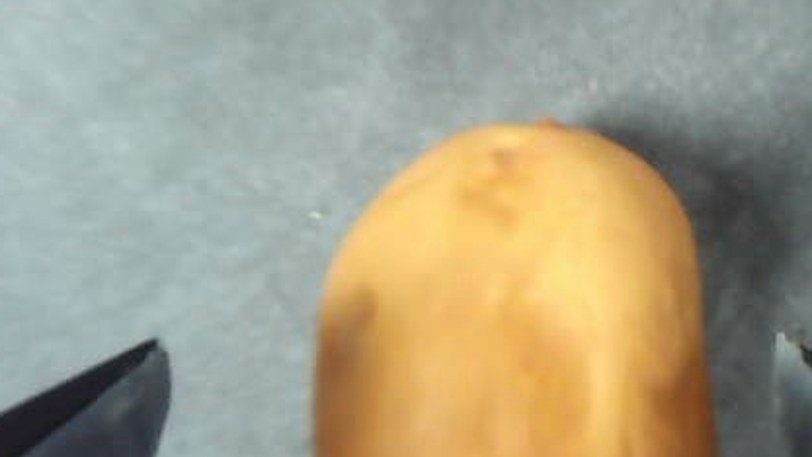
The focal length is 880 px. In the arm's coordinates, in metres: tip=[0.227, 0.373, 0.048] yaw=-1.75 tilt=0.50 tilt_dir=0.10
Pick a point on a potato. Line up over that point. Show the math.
Potato: at (518, 434)
Spot straight below the gripper: (487, 362)
Gap right in the picture ≈ 0.008 m
Gap up in the picture ≈ -0.007 m
Picture right, in the arm's axes = (cos(yaw), sin(yaw)) = (cos(-1.75), sin(-1.75)) = (-0.178, -0.984)
Picture up, in the arm's axes = (-sin(yaw), cos(yaw)) = (0.984, -0.178)
Move = gap right × picture right + gap up × picture up = 0.008 × (-0.178, -0.984) + (-0.007) × (0.984, -0.178) = (-0.008, -0.007) m
Target = tip + move = (0.227, 0.373) + (-0.008, -0.007) = (0.219, 0.366) m
Length of the move = √((-0.008)² + (-0.007)²) = 0.011 m
Lined up before moving (within 0.02 m)? 0.011 < 0.02, so yes
